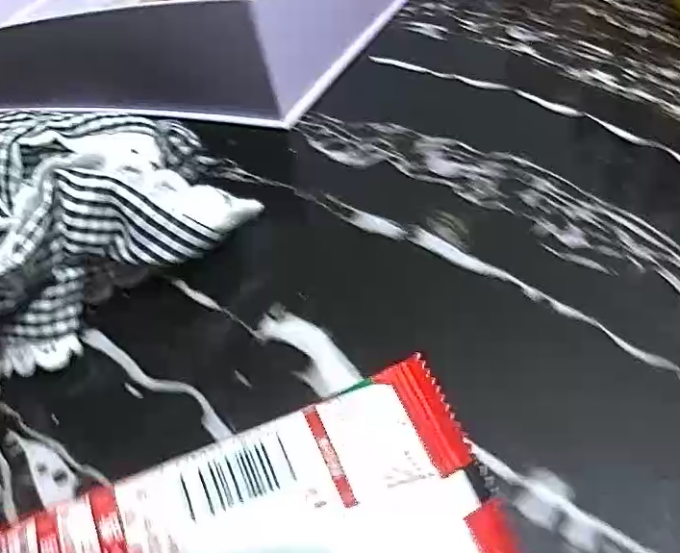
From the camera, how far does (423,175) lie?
0.204m

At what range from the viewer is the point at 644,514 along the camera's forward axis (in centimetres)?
11.9

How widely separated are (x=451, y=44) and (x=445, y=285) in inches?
6.08

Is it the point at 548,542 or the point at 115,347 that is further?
the point at 115,347

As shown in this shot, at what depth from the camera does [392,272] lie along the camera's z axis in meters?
0.176

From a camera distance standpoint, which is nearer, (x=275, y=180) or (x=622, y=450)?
(x=622, y=450)

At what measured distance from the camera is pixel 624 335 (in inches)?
6.00

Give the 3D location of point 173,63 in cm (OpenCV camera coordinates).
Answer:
(-6.5, -9.1, 23.0)

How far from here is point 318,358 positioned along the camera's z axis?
158 mm

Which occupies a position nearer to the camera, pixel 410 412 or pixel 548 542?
pixel 548 542

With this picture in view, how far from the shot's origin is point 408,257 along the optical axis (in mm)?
179

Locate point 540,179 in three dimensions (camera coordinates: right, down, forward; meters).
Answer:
(0.070, -0.036, 0.198)

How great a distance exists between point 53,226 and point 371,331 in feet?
0.296

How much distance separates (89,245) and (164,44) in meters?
0.110

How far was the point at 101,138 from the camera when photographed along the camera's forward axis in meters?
0.165

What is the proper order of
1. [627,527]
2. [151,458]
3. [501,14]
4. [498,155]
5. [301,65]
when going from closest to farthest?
1. [627,527]
2. [151,458]
3. [498,155]
4. [301,65]
5. [501,14]

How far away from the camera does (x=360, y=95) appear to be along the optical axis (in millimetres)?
244

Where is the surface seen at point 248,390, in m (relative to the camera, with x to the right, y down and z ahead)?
(-0.024, 0.030, 0.153)

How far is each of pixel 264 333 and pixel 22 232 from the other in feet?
0.236

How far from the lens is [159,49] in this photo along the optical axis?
0.227 meters

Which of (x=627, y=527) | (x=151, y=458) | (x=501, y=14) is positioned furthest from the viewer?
(x=501, y=14)

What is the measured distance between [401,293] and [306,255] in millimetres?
33

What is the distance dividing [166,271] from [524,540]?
134 millimetres
